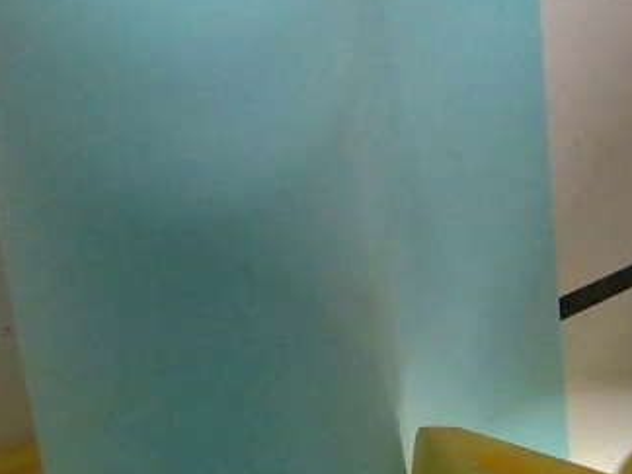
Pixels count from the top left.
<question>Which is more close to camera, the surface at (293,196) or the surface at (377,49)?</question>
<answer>The surface at (293,196)</answer>
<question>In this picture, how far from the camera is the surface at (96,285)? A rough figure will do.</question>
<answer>About 67 millimeters</answer>
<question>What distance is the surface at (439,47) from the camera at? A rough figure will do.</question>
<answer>About 106 millimeters</answer>
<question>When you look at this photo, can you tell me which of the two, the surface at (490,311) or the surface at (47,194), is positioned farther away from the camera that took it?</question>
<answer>The surface at (490,311)</answer>
